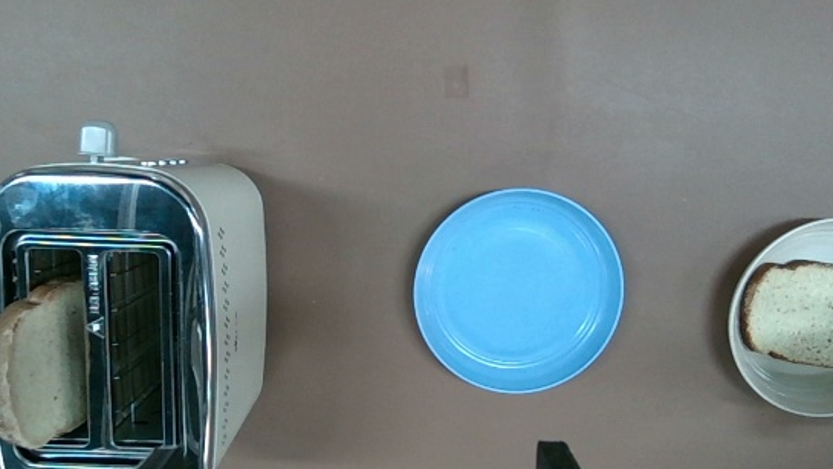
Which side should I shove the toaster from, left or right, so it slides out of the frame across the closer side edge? right
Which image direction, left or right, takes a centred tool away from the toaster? right
